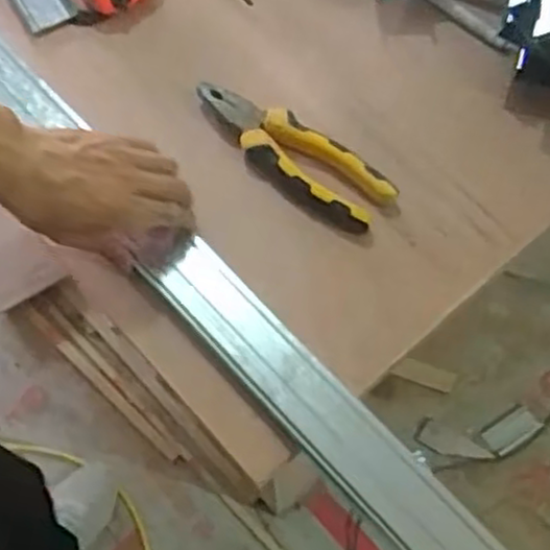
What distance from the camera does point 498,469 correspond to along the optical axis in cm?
124.3

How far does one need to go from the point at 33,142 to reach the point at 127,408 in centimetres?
83.4

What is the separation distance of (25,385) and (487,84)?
3.166 feet

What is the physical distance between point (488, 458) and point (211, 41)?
0.856m

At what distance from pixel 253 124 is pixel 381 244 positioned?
5.85 inches

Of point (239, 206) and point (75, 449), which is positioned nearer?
point (239, 206)

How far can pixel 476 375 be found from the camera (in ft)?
4.298

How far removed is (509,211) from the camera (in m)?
0.610

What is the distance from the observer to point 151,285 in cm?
58.8

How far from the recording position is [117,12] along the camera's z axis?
72.2cm

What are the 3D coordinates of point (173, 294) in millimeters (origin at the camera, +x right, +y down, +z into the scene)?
(-77, 15, 575)

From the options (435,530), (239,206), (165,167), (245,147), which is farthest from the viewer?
(239,206)

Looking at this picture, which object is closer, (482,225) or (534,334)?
(482,225)

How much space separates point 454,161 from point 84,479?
881mm

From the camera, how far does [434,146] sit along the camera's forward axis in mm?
655

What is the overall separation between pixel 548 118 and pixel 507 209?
0.333ft

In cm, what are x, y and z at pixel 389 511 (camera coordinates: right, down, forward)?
(7.7, 15.8, 49.6)

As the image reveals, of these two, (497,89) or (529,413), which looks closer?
(497,89)

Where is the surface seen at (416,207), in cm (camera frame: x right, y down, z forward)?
(11.7, -5.6, 62.5)

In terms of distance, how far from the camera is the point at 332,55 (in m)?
0.706

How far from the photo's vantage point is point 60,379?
1324mm

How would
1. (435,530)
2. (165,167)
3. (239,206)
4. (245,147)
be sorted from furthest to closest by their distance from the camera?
(239,206)
(245,147)
(165,167)
(435,530)

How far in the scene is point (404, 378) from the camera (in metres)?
1.323
